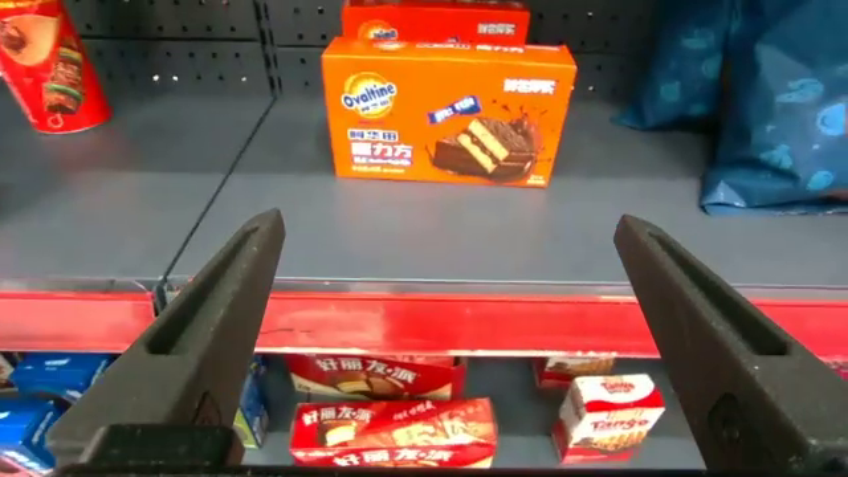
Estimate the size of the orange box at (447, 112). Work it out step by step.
Actual size ≈ 17.5 cm
Edges: (327, 108), (564, 117)
Size in pixels = √((564 − 327)² + (117 − 108)²) = 237 px
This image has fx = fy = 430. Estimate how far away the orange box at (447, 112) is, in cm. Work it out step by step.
Distance from the camera = focal length × actual size / size in pixels = 430 × 17.5 / 237 = 31.8 cm
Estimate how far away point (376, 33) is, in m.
0.404
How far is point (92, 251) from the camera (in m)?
0.291
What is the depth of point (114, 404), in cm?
6.4
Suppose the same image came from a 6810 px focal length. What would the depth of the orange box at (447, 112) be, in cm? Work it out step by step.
Distance from the camera = focal length × actual size / size in pixels = 6810 × 17.5 / 237 = 502.8 cm
